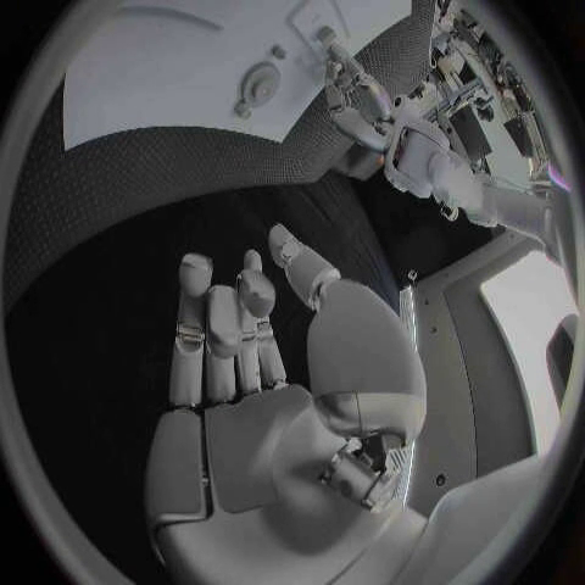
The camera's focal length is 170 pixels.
Which is closer to the camera if you compare the surface at [155, 172] and the surface at [363, 154]?
A) the surface at [155, 172]
B) the surface at [363, 154]
-> A
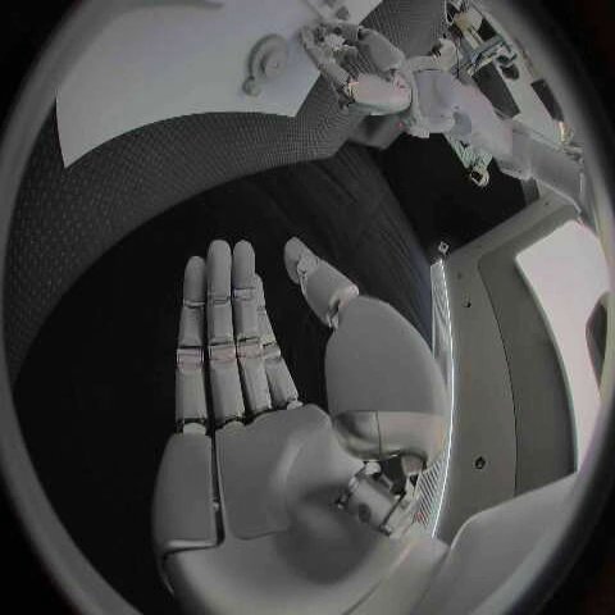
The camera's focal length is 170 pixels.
Which is closer to the camera if you compare the surface at [281, 133] and the surface at [270, 121]?
A) the surface at [281, 133]
B) the surface at [270, 121]
-> B
